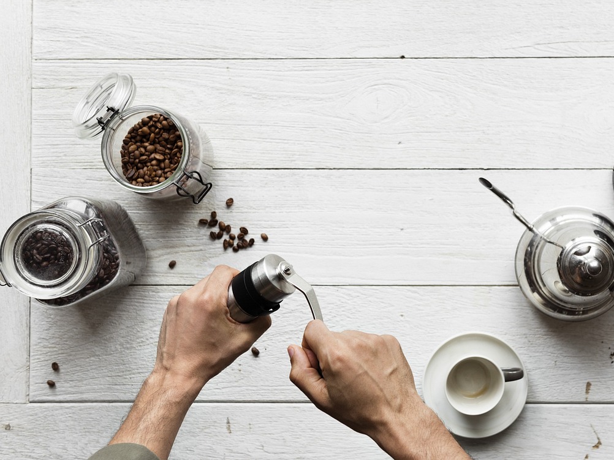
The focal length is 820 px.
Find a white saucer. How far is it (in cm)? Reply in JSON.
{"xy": [442, 370], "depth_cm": 109.1}
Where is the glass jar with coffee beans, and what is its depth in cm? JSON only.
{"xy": [146, 143], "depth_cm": 106.1}
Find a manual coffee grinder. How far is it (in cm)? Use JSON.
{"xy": [266, 290], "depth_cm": 87.8}
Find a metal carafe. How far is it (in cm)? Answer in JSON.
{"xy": [573, 263], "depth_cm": 100.0}
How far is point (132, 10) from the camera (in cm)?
112.6
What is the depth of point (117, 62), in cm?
112.4
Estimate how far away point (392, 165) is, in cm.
111.6
